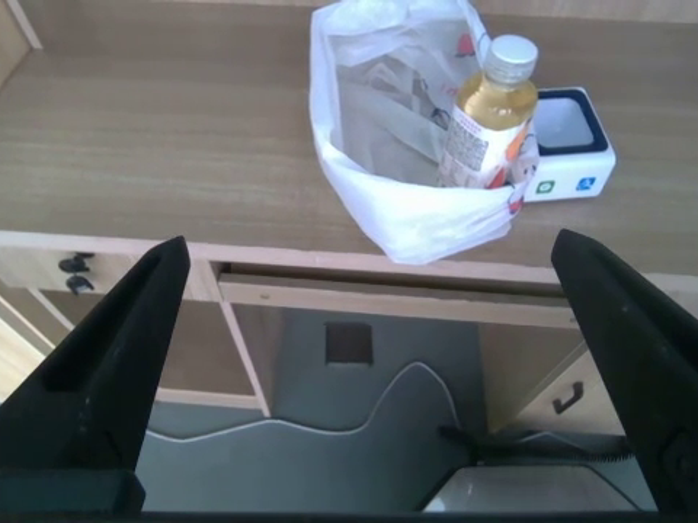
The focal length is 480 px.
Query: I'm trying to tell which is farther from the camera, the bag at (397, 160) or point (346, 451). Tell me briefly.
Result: Comparing the bag at (397, 160) with point (346, 451), the object at greater depth is point (346, 451).
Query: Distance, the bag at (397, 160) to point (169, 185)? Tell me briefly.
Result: distance from the bag at (397, 160) to point (169, 185) is roughly 239 millimetres
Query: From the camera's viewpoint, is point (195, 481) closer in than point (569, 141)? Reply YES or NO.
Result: NO
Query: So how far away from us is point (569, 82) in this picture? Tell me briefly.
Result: The distance between the lens and point (569, 82) is 623 millimetres.
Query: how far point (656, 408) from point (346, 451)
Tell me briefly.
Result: Taking depth into account, point (656, 408) and point (346, 451) are 942 millimetres apart.
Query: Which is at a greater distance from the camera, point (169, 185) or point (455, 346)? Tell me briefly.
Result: Of point (169, 185) and point (455, 346), the more remote from the camera is point (455, 346).
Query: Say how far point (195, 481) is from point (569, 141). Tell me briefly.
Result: The actual distance between point (195, 481) and point (569, 141) is close to 868 millimetres.
